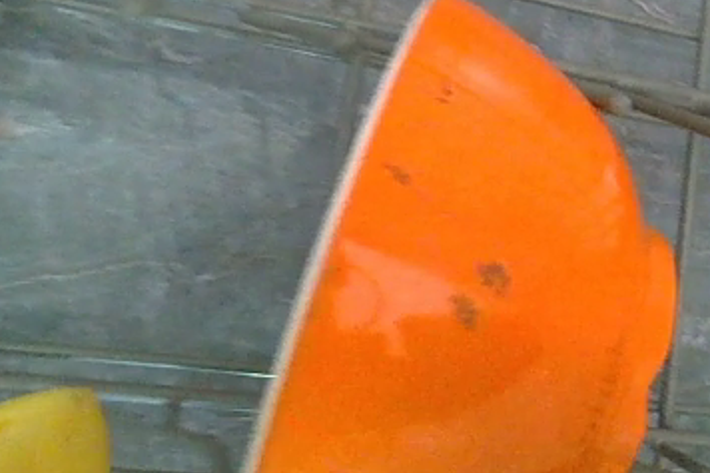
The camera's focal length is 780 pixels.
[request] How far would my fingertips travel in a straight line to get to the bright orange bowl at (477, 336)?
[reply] 14 millimetres
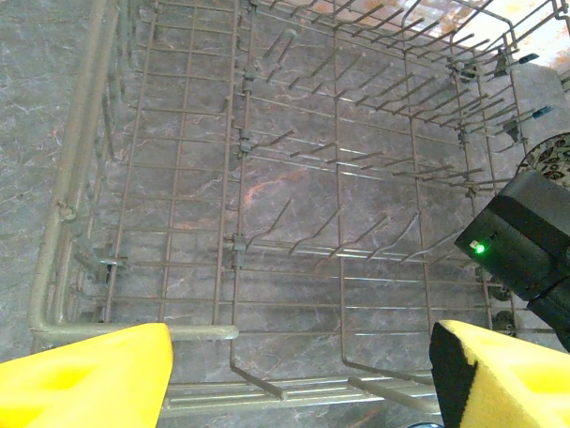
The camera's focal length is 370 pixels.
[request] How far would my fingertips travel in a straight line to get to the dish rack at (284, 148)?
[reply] 354 millimetres
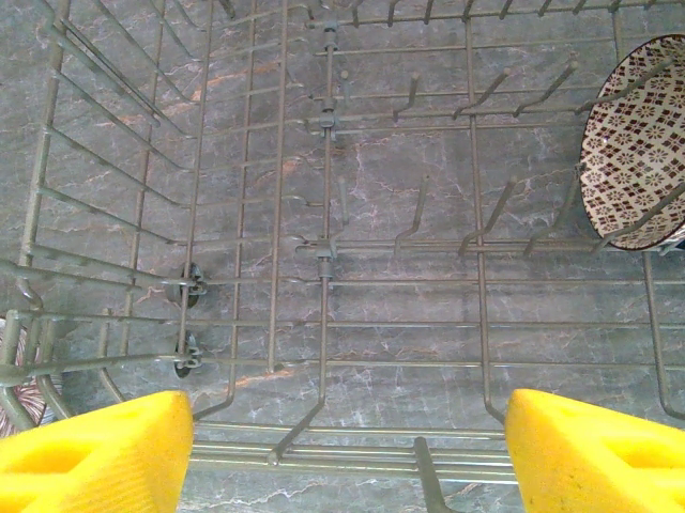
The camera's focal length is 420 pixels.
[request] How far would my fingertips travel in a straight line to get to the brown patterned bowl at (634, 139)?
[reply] 291 millimetres
